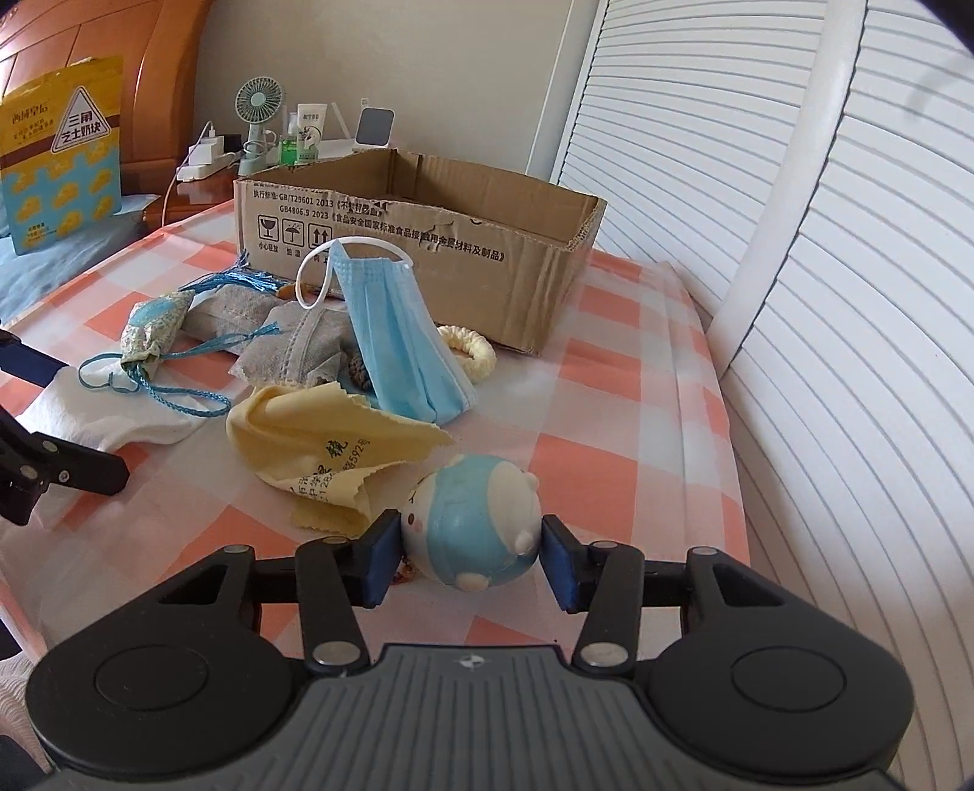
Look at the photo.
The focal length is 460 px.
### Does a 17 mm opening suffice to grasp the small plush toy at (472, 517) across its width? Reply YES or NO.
NO

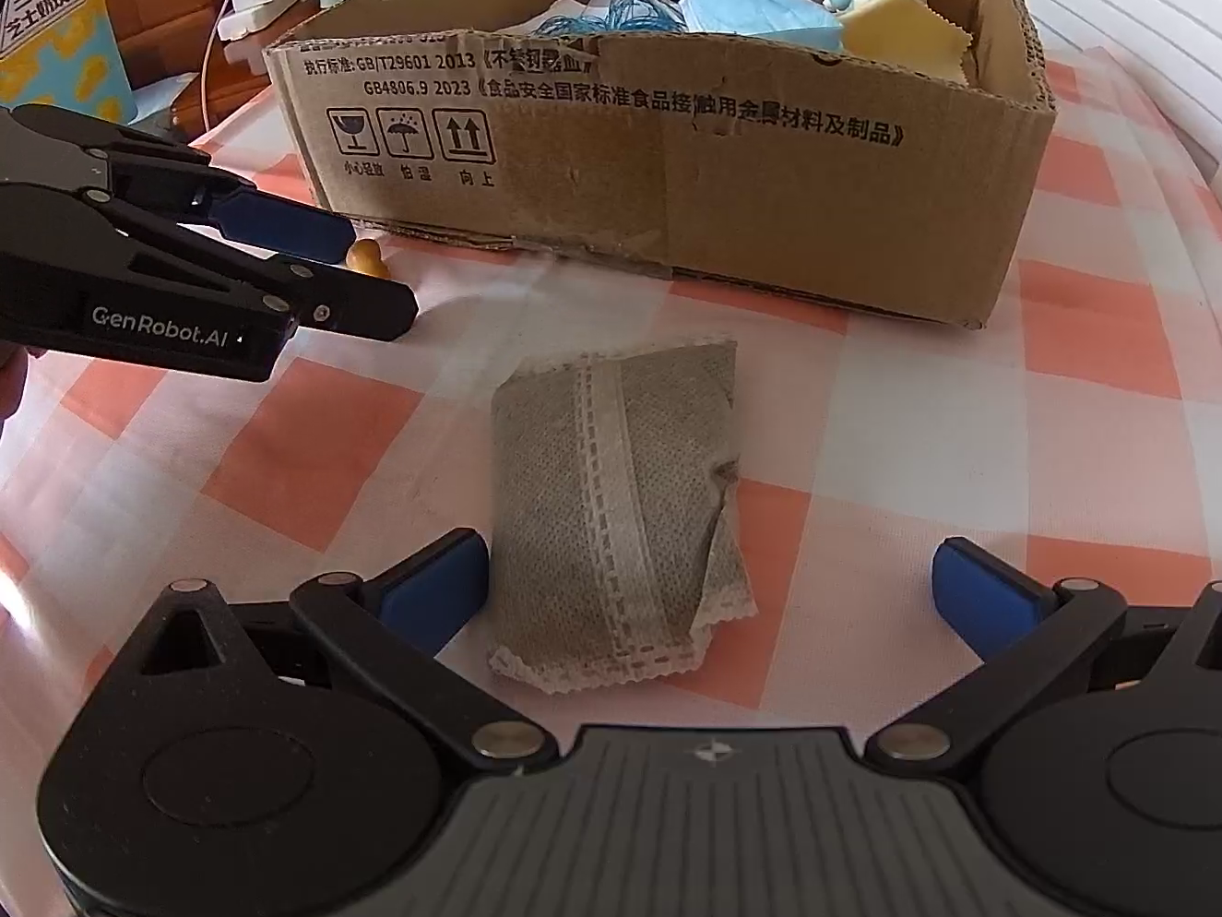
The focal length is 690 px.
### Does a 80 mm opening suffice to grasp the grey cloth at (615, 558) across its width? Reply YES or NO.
YES

